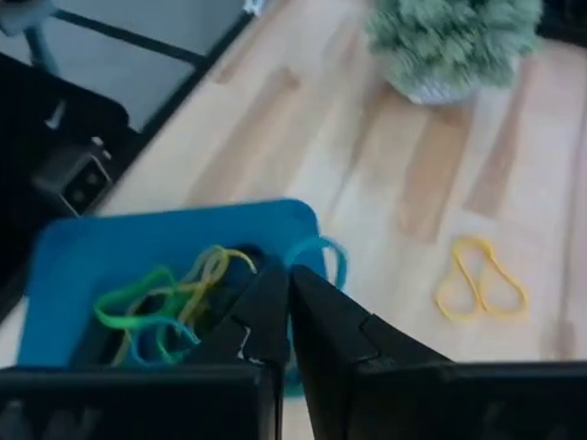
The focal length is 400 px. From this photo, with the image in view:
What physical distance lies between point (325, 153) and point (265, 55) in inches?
6.04

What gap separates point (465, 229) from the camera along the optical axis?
13.89 inches

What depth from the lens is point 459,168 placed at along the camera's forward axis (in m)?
0.386

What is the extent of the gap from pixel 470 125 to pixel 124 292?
1.180 ft

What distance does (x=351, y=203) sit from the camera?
358 millimetres

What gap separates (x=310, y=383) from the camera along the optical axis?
0.084m

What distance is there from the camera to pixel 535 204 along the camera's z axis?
0.370 metres

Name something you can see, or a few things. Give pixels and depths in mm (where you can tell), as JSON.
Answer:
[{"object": "fuzzy green ball", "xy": [454, 44], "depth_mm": 325}, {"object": "teal band", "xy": [312, 262]}, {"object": "yellow band", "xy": [479, 280]}]

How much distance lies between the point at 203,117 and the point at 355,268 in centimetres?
21.3

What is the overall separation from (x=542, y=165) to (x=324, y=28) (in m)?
0.280

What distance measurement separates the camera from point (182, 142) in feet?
1.252

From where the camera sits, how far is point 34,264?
236mm

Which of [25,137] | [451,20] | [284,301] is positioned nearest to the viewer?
[284,301]

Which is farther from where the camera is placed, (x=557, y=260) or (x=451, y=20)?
(x=557, y=260)

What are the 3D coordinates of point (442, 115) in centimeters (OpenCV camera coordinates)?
(15.0, -10.6, 41.9)

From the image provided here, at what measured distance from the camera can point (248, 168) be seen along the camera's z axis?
0.371m

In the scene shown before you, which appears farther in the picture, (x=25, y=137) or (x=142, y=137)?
(x=25, y=137)

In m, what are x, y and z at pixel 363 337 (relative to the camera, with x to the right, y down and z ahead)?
(0.011, 0.019, 0.067)
